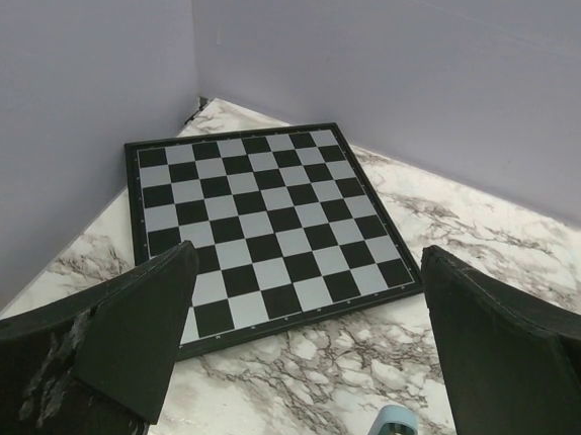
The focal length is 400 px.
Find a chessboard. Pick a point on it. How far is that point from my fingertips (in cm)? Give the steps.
Where the fingertips would meet: at (307, 256), depth ≈ 14.9 cm
Chessboard: at (282, 215), depth ≈ 50.4 cm
Ahead = object depth − fingertip depth = 50.4 − 14.9 = 35.5 cm
Right of the fingertips ≈ -4.6 cm
Down from the fingertips ≈ -0.6 cm
Straight-line distance = √(ahead² + right² + down²) = √(35.5² + (-4.6)² + (-0.6)²) = 35.8 cm
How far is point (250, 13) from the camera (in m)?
0.564
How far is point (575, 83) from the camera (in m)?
0.490
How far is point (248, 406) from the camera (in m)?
0.374
